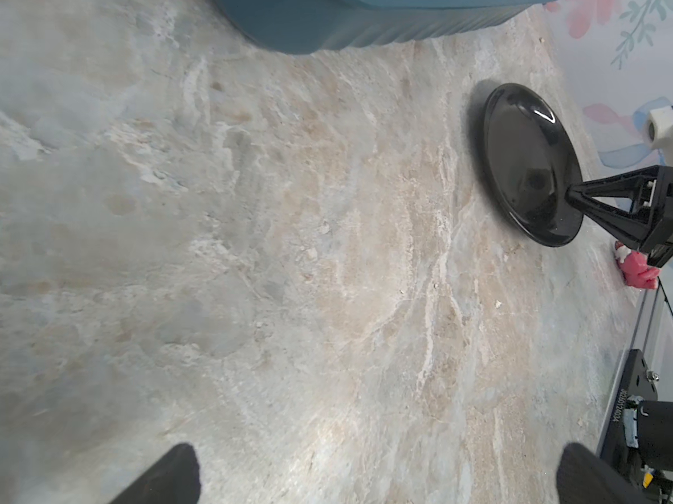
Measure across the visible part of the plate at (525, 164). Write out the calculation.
Real size ≈ 15.7 cm
Opposite edges: (503, 84), (557, 246)
Size in the image = sqrt((557 - 503)^2 + (246 - 84)^2) = 171 px
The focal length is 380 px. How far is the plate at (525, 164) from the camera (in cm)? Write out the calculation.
Distance = focal length * real size / size in the image = 380 * 15.7 / 171 = 34.9 cm
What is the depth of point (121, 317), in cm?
14.2
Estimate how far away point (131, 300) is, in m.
0.145
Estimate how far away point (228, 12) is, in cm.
18.6
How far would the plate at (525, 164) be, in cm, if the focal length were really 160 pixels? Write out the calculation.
Distance = focal length * real size / size in the image = 160 * 15.7 / 171 = 14.7 cm
